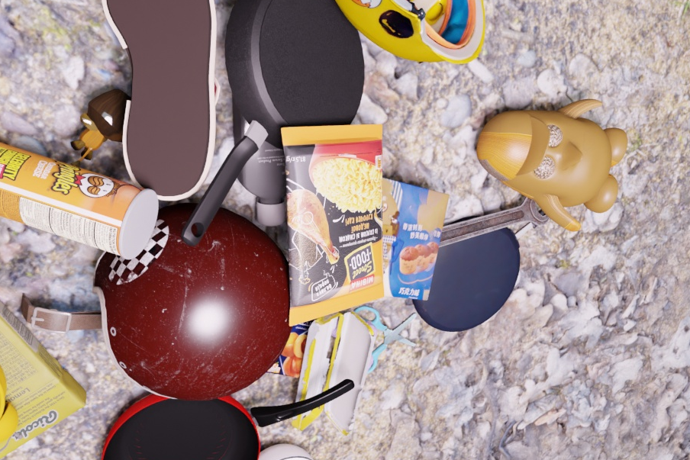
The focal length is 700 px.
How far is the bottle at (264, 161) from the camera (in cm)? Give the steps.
Edge pixels: (234, 100), (282, 225)
Real size: about 16.8 cm
Apparent size = sqrt((282 - 234)^2 + (225 - 100)^2) = 134 px
Depth = focal length * real size / apparent size = 700 * 16.8 / 134 = 87.8 cm
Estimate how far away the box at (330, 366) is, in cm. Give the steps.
Edge pixels: (359, 316), (337, 429)
Real size: about 16.5 cm
Apparent size = sqrt((359 - 337)^2 + (429 - 316)^2) = 115 px
Depth = focal length * real size / apparent size = 700 * 16.5 / 115 = 100.4 cm
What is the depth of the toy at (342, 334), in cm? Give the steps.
Edge pixels: (342, 316), (376, 362)
Real size: about 8.6 cm
Apparent size = sqrt((376 - 342)^2 + (362 - 316)^2) = 57 px
Depth = focal length * real size / apparent size = 700 * 8.6 / 57 = 105.6 cm
